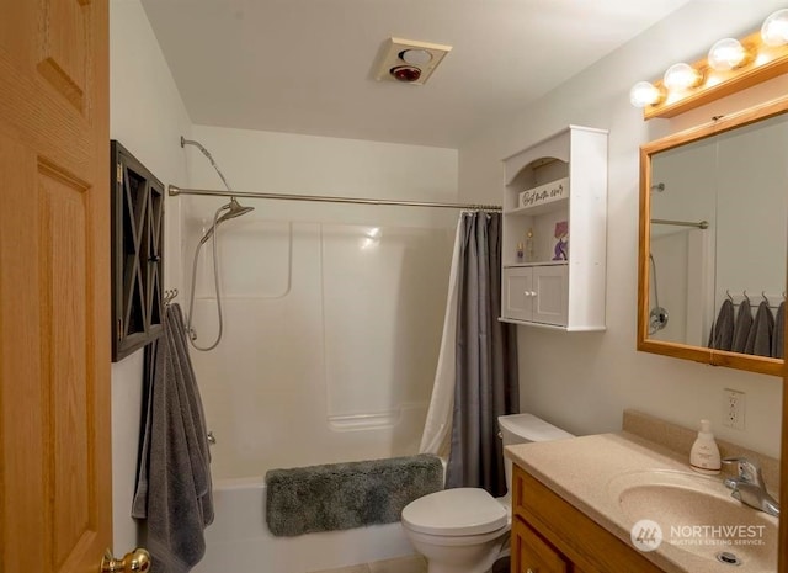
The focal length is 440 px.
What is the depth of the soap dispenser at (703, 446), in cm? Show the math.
Opposite edges: (706, 419), (706, 473)
Physical span ≈ 16.4 cm
Span in the image = 473 - 419 = 54 px
Depth = focal length · physical span / span in the image = 440 · 16.4 / 54 = 133.6 cm
